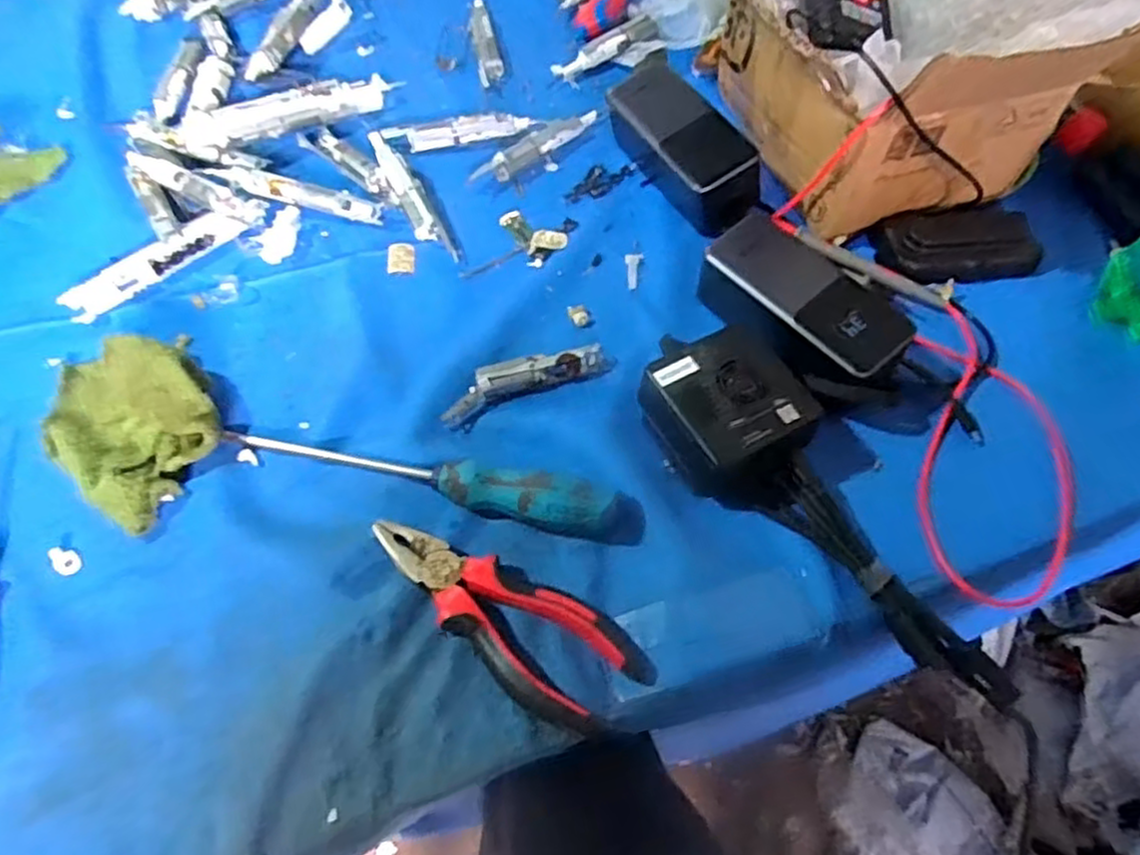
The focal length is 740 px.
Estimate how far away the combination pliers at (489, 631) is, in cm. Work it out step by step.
Edge pixels: (373, 524), (654, 684)
Physical span parallel to the image plane ≈ 16.7 cm
Span in the image = sqrt((654 - 373)^2 + (684 - 524)^2) = 323 px
Distance = focal length * physical span / span in the image = 740 * 16.7 / 323 = 38.3 cm
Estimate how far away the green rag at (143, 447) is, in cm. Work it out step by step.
Edge pixels: (189, 354), (75, 483)
Physical span parallel to the image plane ≈ 10.2 cm
Span in the image = sqrt((189 - 75)^2 + (483 - 354)^2) = 172 px
Distance = focal length * physical span / span in the image = 740 * 10.2 / 172 = 43.9 cm
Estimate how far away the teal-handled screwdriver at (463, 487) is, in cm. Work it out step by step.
Edge pixels: (226, 438), (643, 511)
Physical span parallel to the image plane ≈ 23.9 cm
Span in the image = sqrt((643 - 226)^2 + (511 - 438)^2) = 423 px
Distance = focal length * physical span / span in the image = 740 * 23.9 / 423 = 41.8 cm
